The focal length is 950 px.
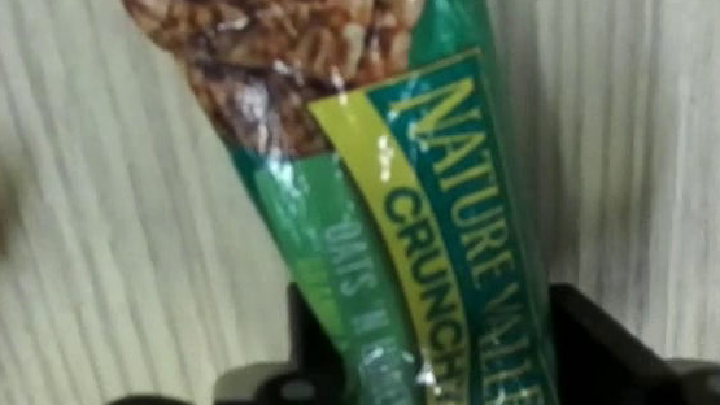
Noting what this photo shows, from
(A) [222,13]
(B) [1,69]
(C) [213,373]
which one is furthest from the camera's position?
(C) [213,373]

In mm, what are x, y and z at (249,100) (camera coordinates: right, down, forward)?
(-15, -14, 129)

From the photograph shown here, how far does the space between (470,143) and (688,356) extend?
0.242ft

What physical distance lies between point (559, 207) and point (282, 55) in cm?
6.4

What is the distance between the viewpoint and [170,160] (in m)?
0.161

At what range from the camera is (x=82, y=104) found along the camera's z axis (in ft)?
0.510

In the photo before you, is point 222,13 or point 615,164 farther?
point 615,164

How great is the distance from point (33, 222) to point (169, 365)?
1.48 inches

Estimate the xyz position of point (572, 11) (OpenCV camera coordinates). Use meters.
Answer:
(0.033, -0.030, 0.154)

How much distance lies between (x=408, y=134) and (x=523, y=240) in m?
0.026

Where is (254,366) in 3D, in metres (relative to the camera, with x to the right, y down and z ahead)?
(-0.016, 0.024, 0.139)

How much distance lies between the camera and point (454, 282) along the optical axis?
142 mm

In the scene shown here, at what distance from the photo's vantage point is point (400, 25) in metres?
0.129

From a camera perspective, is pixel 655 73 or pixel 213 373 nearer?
pixel 655 73

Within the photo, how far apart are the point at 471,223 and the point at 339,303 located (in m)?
0.022

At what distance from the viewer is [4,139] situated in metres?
0.157

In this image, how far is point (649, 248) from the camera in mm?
172

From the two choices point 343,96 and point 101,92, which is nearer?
point 343,96

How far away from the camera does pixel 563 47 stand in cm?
15.6

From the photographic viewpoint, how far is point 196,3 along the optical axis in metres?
0.125

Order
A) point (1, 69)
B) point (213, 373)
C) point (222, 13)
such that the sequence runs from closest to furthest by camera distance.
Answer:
point (222, 13) → point (1, 69) → point (213, 373)

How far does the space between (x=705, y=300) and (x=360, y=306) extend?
0.235 feet

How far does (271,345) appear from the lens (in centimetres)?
17.8
